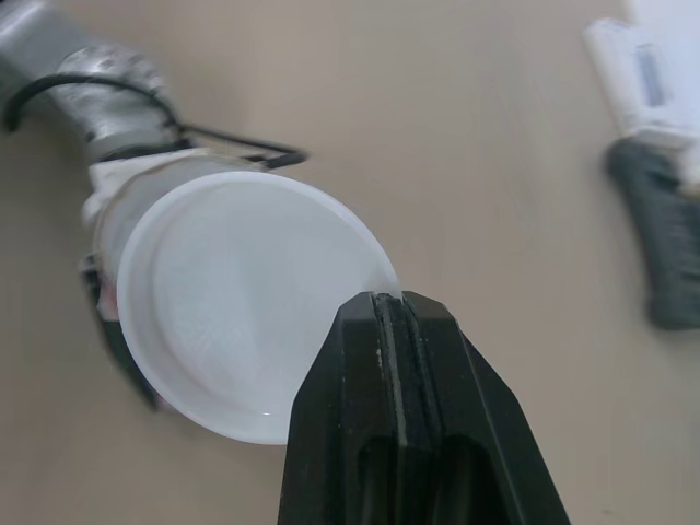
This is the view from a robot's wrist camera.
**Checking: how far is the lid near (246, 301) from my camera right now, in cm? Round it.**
11cm

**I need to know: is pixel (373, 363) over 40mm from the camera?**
yes

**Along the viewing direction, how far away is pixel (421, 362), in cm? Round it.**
7cm

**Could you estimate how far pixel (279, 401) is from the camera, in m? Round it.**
0.12m

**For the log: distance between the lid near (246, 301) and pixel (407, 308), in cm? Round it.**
5cm

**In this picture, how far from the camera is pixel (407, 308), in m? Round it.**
0.08m

